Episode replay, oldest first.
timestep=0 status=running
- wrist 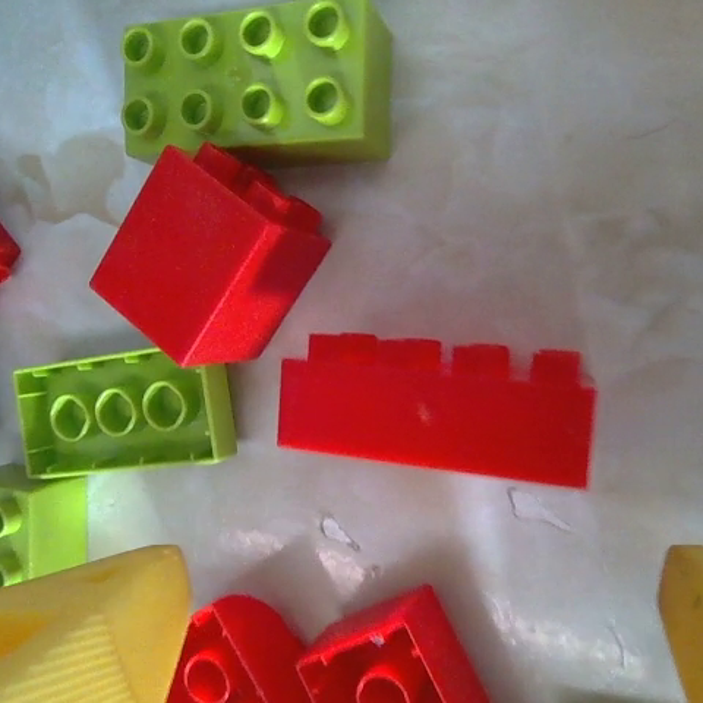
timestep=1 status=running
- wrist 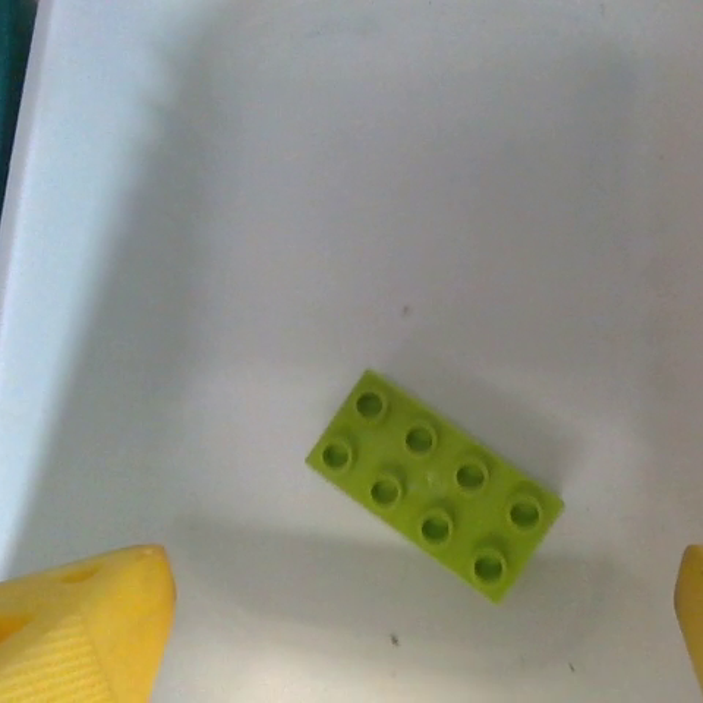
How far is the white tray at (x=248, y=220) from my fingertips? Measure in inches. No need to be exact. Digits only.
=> 5
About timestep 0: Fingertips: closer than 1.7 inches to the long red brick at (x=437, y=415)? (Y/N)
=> Y
